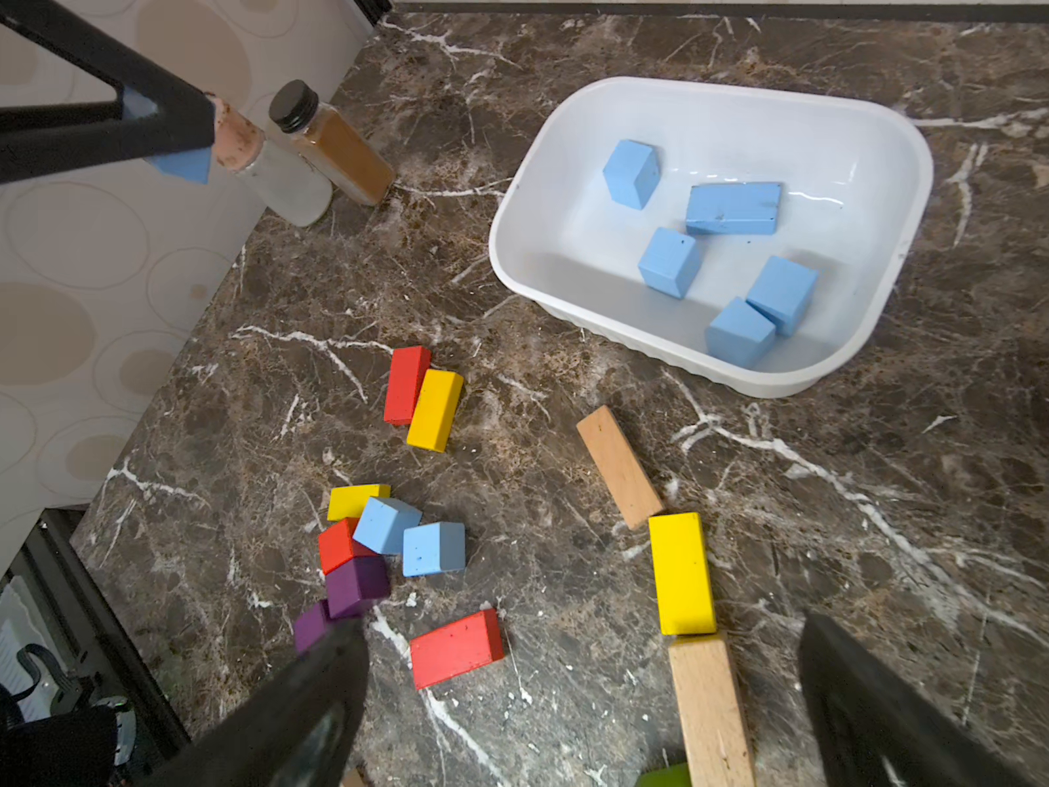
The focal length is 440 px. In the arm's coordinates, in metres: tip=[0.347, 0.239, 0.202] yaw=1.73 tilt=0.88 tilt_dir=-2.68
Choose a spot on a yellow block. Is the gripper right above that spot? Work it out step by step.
Yellow block: pixel (686, 605)
Going straight down, the gripper lands at: (687, 598)
Gap right in the image: about 0.000 m
Gap up in the image: about -0.003 m
Image right, in the arm's axes = (cos(yaw), sin(yaw)) = (cos(1.73), sin(1.73)) = (-0.159, 0.987)
Image up, in the arm's axes = (-sin(yaw), cos(yaw)) = (-0.987, -0.159)
Move = gap right * image right + gap up * image up = 0.000 * (-0.159, 0.987) + (-0.003) * (-0.987, -0.159) = (0.003, 0.000) m
New position = tip + move = (0.347, 0.239) + (0.003, 0.000) = (0.350, 0.239) m
Distance to move = sqrt(0.003^2 + 0.000^2) = 0.003 m
Lined up (within 0.02 m)? 0.003 < 0.02, so yes
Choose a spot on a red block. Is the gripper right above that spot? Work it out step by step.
Red block: pixel (463, 646)
Going straight down, the gripper lands at: (687, 598)
Gap right in the image: about -0.145 m
Gap up in the image: about -0.030 m
Image right, in the arm's axes = (cos(yaw), sin(yaw)) = (cos(1.73), sin(1.73)) = (-0.159, 0.987)
Image up, in the arm's axes = (-sin(yaw), cos(yaw)) = (-0.987, -0.159)
Move = gap right * image right + gap up * image up = -0.145 * (-0.159, 0.987) + (-0.030) * (-0.987, -0.159) = (0.053, -0.138) m
New position = tip + move = (0.347, 0.239) + (0.053, -0.138) = (0.400, 0.101) m
Distance to move = sqrt(0.053^2 + (-0.138)^2) = 0.148 m
Lined up (within 0.02 m)? 0.148 >= 0.02, so no
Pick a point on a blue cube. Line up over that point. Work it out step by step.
Blue cube: pixel (633, 173)
Going straight down, the gripper lands at: (687, 598)
Gap right in the image: about -0.016 m
Gap up in the image: about 0.269 m
Image right, in the arm's axes = (cos(yaw), sin(yaw)) = (cos(1.73), sin(1.73)) = (-0.159, 0.987)
Image up, in the arm's axes = (-sin(yaw), cos(yaw)) = (-0.987, -0.159)
Move = gap right * image right + gap up * image up = -0.016 * (-0.159, 0.987) + 0.269 * (-0.987, -0.159) = (-0.263, -0.059) m
New position = tip + move = (0.347, 0.239) + (-0.263, -0.059) = (0.084, 0.180) m
Distance to move = sqrt((-0.263)^2 + (-0.059)^2) = 0.270 m
Lined up to begin with (within 0.02 m)? 0.270 >= 0.02, so no
